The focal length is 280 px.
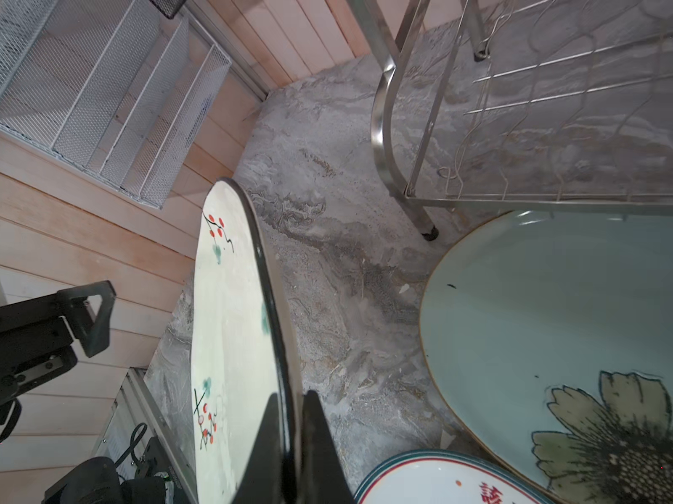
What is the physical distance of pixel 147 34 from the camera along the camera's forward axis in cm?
46.7

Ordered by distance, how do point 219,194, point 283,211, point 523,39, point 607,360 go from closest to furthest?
1. point 219,194
2. point 607,360
3. point 523,39
4. point 283,211

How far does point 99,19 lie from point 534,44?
0.643 m

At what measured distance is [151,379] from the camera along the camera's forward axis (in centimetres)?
54.9

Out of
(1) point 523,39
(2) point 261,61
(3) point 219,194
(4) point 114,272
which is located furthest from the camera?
(2) point 261,61

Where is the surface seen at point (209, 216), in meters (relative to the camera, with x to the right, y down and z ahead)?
(-0.088, -0.023, 0.182)

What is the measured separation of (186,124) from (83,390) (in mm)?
592

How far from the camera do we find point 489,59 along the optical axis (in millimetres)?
379

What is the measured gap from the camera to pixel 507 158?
32.1 centimetres

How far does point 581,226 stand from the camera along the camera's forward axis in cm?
25.5

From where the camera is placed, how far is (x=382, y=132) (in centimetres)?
23.3

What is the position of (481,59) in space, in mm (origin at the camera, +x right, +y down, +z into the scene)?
(177, -225, 383)

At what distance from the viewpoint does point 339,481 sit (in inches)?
2.49

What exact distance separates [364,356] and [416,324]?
6.5 cm

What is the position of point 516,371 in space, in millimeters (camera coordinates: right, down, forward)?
(138, 88, 249)

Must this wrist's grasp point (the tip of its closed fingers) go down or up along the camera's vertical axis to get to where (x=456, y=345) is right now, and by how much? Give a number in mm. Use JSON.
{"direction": "down", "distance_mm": 29}

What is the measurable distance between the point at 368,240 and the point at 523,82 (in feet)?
0.755

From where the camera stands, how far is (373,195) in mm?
401

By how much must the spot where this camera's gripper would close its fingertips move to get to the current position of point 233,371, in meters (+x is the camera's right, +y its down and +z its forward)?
(-0.051, 0.020, 0.073)

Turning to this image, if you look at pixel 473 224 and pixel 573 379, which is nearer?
pixel 573 379

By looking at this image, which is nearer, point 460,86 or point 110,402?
point 460,86

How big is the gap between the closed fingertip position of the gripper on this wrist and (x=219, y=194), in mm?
118

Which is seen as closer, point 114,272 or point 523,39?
point 523,39

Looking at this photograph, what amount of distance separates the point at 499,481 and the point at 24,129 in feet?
2.343

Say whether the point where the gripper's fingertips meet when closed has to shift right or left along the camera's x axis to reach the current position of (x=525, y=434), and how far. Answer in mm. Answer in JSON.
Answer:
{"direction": "right", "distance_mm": 148}

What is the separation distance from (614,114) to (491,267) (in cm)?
16.1

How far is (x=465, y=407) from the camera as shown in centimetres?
25.3
